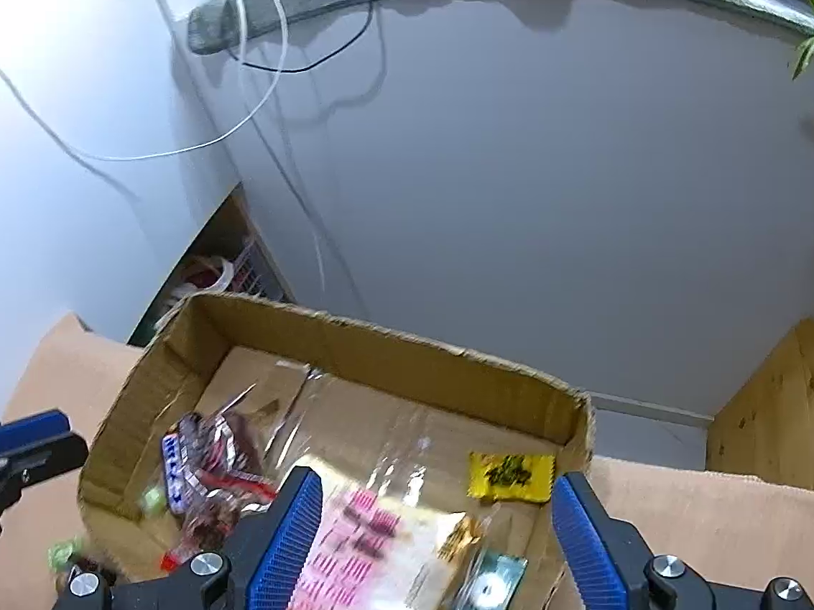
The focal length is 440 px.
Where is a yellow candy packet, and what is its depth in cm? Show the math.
Pixel: (511, 477)
Opposite edges: (510, 501), (512, 454)
Size in the image = sqrt((512 - 510)^2 + (501 - 454)^2) = 47 px
True size: about 2.5 cm
Distance = focal length * true size / size in the image = 440 * 2.5 / 47 = 23.4 cm
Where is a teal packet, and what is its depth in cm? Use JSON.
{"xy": [492, 592], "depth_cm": 19.3}
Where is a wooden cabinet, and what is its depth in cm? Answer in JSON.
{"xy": [797, 413], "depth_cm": 50.1}
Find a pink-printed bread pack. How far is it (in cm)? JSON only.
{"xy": [373, 565], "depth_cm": 18.3}
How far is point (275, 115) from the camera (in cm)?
53.2
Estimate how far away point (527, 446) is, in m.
0.237
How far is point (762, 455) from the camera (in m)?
0.591
